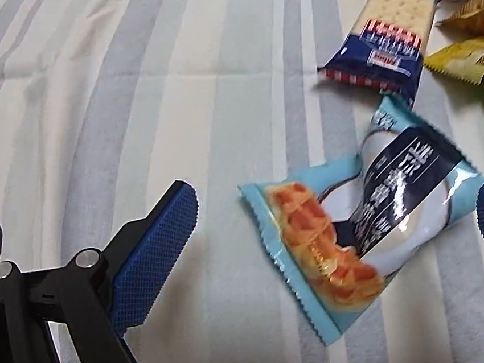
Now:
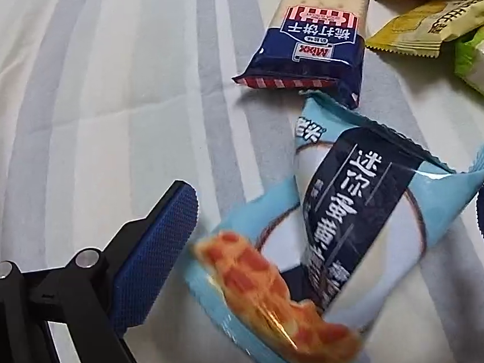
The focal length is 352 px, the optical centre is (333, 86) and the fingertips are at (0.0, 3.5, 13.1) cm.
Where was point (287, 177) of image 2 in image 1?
[348, 154]
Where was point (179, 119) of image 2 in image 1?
[262, 92]
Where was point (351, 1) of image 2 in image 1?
[418, 24]
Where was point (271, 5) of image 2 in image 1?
[351, 15]
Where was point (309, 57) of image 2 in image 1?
[380, 64]
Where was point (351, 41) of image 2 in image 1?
[414, 58]
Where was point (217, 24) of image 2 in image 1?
[301, 20]
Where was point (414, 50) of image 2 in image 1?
[461, 75]
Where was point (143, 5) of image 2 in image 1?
out of view
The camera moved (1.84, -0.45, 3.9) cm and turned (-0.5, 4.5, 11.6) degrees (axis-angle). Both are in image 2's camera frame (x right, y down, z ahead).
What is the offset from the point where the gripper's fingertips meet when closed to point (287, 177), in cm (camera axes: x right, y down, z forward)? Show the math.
In image 1: (348, 154)
Lens distortion: small
Without the rotation = (348, 154) rotated by (0.5, -4.5, -11.6) degrees = (334, 149)
Shift in x = 334 - 287 = 47 px
Pixels from centre = 334 - 333 = 1 px
Depth = (focal length · move right - pixels from centre · move ahead) / shift = (352 · 1.84 - 1 · 3.9) / 47 = (647.68 - 3.9) / 47 = 643.78 / 47 = 13.7 cm
Right of the camera ≈ -1.8 cm
Down from the camera ≈ 3.7 cm
From the fingertips = (right, down, depth) - fingertips = (-1.8, 3.7, 13.7) - (0.0, 3.5, 13.1) = (-1.8, 0.2, 0.6) cm
If I closed now, would that point be between the fingertips? maybe
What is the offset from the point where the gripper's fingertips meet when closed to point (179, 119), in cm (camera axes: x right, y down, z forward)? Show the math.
In image 1: (262, 92)
Lens distortion: too large to triangulate
Depth by eye ≈ 15.5 cm
Right of the camera ≈ -7.3 cm
Down from the camera ≈ 1.5 cm
From the fingertips = (right, down, depth) - fingertips = (-7.3, 1.5, 15.5) - (0.0, 3.5, 13.1) = (-7.3, -2.0, 2.4) cm
If I closed now, would that point be between the fingertips? no
